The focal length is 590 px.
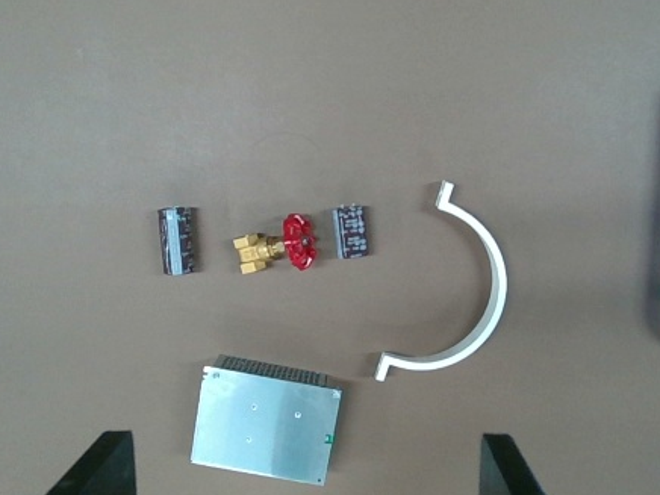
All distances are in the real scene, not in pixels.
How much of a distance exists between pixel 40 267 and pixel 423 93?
0.405 m

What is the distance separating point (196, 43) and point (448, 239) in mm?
300

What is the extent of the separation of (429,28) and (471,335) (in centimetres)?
29.1

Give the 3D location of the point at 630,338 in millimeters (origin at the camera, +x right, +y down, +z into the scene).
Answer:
(295, 89, 567)

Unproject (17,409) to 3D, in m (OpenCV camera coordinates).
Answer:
(-0.315, 0.163, 0.595)

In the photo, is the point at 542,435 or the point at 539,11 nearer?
the point at 539,11

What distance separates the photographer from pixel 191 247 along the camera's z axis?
0.558 metres

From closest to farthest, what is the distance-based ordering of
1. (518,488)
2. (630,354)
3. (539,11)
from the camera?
(518,488), (539,11), (630,354)

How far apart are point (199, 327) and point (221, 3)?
0.307 metres

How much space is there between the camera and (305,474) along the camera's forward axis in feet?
1.820

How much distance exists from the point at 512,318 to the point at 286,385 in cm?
22.7

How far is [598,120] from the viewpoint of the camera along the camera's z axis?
1.778 feet

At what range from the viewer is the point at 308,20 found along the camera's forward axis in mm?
538

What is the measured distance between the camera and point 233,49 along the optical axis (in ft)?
1.783

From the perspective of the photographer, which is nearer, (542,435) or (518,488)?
(518,488)

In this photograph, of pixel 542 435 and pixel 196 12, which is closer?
pixel 196 12

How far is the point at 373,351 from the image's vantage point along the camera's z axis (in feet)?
1.894

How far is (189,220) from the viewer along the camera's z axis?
1.852 ft

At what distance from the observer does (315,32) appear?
1.770ft

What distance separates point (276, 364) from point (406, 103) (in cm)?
28.1

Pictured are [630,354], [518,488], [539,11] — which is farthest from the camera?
[630,354]

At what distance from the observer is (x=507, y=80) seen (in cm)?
54.0

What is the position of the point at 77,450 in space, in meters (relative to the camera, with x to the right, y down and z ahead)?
(-0.256, 0.206, 0.599)
